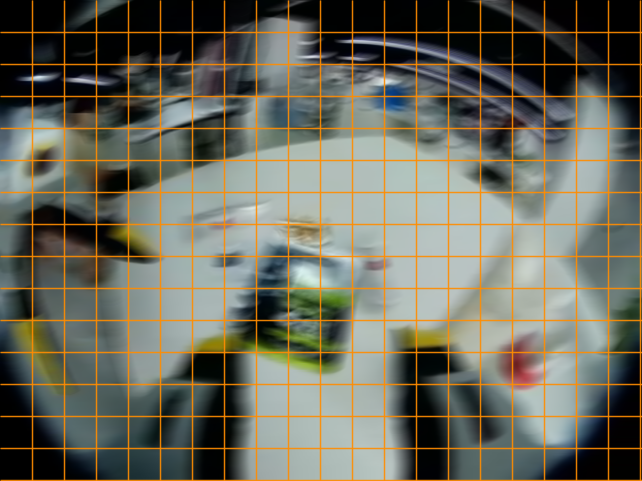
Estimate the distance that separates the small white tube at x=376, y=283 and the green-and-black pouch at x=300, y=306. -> 3.5 inches
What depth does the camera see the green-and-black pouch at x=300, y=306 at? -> 8.7 inches
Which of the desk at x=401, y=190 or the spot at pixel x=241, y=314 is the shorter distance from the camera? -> the spot at pixel x=241, y=314
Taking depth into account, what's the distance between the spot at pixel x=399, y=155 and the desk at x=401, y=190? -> 11.7 inches
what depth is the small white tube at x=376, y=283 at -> 8.9 inches
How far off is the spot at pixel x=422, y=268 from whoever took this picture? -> 11.4 inches
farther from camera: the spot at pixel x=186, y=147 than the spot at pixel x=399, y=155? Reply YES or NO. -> YES
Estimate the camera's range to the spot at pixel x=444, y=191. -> 20.4 inches
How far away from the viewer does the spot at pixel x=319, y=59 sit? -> 150.1 inches
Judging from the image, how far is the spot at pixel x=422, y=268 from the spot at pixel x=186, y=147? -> 72.6 inches
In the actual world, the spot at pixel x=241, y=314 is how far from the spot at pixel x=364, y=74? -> 219.7 inches
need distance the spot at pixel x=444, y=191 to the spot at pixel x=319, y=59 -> 215.5 inches
